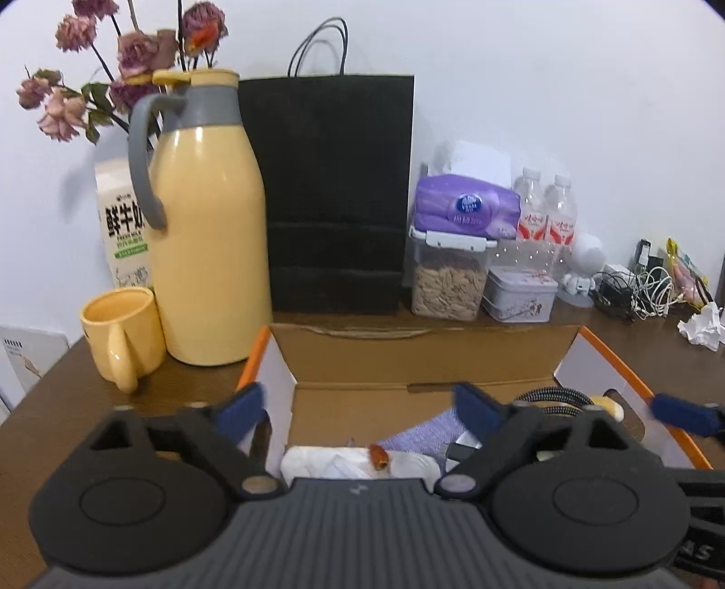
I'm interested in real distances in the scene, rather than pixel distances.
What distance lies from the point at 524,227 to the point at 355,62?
1.242 ft

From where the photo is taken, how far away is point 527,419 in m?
0.085

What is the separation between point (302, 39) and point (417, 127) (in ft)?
0.783

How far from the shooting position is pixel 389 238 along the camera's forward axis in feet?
1.446

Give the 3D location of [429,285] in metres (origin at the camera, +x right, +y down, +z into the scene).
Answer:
(0.094, -0.024, 0.454)

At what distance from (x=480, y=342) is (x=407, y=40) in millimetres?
465

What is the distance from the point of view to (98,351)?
0.277 meters

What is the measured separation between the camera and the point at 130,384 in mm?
263

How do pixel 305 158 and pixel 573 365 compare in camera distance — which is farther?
pixel 305 158

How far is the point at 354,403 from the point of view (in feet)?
1.012

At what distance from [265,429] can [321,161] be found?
32.5 centimetres

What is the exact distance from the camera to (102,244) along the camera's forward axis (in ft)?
1.763

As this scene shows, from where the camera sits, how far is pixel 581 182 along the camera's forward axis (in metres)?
0.507

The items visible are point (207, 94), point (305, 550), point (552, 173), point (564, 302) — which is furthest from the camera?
point (564, 302)

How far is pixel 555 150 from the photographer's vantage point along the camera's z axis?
1.590ft

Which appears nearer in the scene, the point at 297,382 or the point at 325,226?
the point at 297,382

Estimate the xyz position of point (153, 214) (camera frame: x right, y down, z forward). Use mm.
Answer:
(-186, -80, 256)
